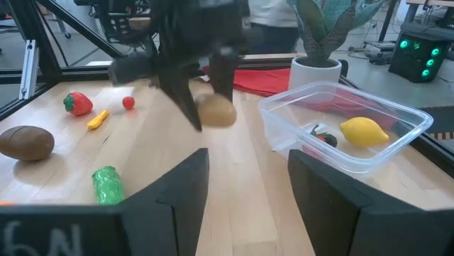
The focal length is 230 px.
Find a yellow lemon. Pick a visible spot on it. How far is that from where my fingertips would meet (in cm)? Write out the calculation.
Where the fingertips would meet: pixel (248, 164), depth ≈ 10.9 cm
Yellow lemon: pixel (363, 131), depth ≈ 32.9 cm
Forward = object depth − fingertip depth = 32.9 − 10.9 = 22.0 cm
Right of the fingertips ≈ 18.8 cm
Down from the fingertips ≈ -0.9 cm
Total distance = √(forward² + right² + down²) = √(22.0² + 18.8² + (-0.9)²) = 29.0 cm
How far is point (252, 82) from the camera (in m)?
0.563
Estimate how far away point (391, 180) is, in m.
0.295
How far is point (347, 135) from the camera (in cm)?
34.0
